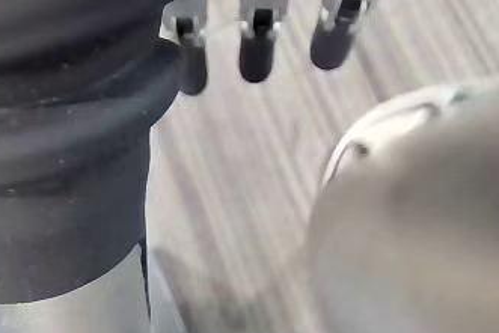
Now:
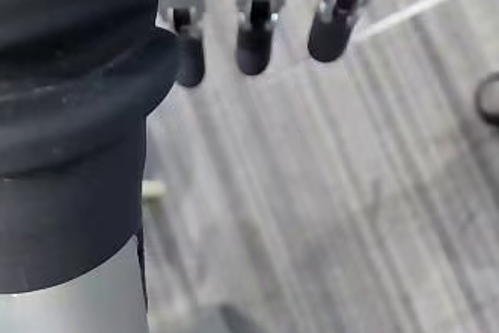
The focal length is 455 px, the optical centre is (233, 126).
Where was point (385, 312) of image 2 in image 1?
[304, 239]
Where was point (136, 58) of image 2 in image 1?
on the gripper
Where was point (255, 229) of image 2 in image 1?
[187, 174]
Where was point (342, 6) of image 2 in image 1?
on the gripper
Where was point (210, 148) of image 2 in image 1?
hidden
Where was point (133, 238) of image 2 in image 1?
on the gripper
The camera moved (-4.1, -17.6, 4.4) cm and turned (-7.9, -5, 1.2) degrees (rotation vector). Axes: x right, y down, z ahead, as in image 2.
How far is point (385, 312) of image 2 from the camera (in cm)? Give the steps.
In image 1: (304, 239)
Lens distortion: small
Without the rotation = (304, 239) rotated by (7.9, 5, -1.2) degrees = (345, 174)
Shift in y = 174 - 312 = -138 px
Pixels from centre = 174 - 126 = 48 px
Depth = (focal length · move down - pixels from centre · move ahead) / shift = (455 · (-17.6) - 48 · 4.4) / (-138) = (-8008 - 211.2) / (-138) = -8219.2 / (-138) = 59.6 cm
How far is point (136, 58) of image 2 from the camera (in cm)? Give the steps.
In image 1: it moves with the camera, so can't triangulate
Depth by eye ≈ 6.6 cm
